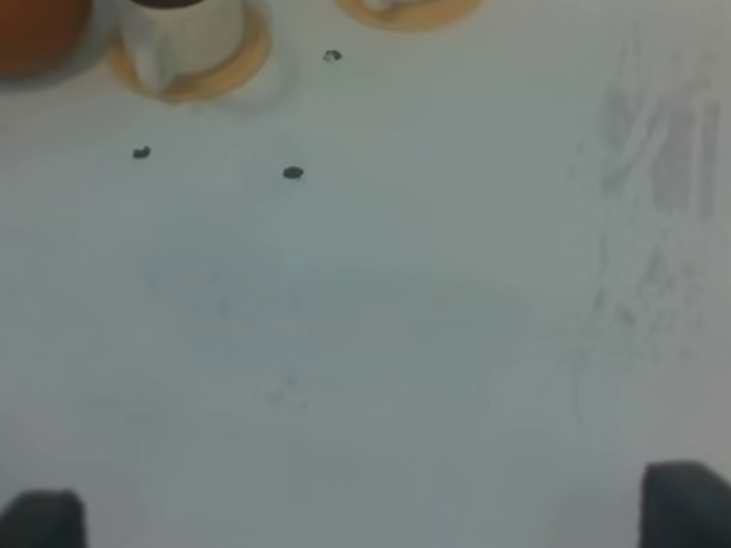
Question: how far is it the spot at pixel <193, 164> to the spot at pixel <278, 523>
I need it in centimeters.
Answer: About 17.1 cm

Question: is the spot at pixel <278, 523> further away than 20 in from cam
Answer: Nope

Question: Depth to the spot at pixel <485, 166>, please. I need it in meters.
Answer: About 0.479 m

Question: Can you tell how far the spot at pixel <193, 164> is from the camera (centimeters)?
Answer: About 48.7 cm

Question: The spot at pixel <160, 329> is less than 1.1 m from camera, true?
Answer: Yep

